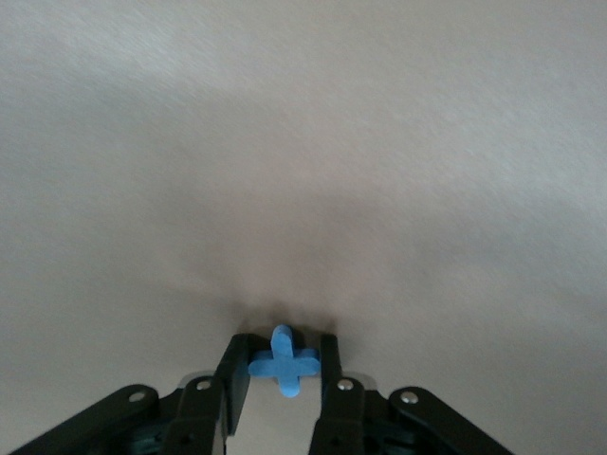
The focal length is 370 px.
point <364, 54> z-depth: 5.0in
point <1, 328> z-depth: 6.2in
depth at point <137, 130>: 5.4in
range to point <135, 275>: 5.9in
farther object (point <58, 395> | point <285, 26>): point <58, 395>
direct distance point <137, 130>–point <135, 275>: 2.3in
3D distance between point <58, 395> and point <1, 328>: 1.5in
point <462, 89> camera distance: 5.1in
